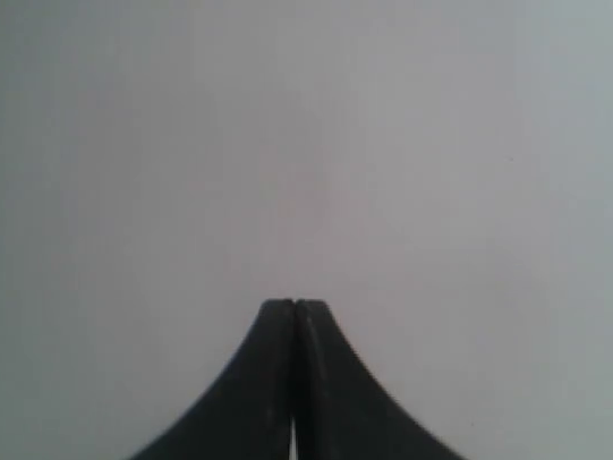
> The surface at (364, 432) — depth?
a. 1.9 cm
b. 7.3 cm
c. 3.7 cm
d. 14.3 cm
b.
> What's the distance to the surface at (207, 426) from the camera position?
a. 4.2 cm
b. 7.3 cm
b.
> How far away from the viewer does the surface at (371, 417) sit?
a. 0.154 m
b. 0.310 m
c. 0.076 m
c.
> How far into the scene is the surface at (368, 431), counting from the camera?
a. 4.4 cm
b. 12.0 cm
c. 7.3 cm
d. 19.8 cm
c.
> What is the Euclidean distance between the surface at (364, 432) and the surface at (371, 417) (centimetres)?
0.4 cm
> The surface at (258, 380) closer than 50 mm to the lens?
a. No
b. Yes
a.
